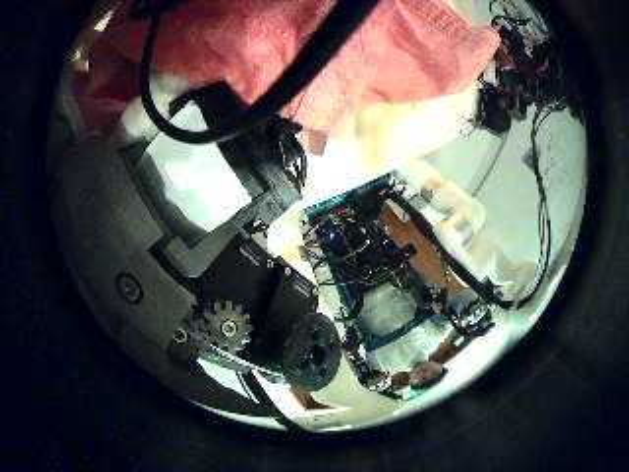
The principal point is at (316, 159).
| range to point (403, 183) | 49.7 cm. |
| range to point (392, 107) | 28.0 cm. |
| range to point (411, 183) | 42.2 cm. |
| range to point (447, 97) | 31.7 cm. |
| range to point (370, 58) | 20.3 cm. |
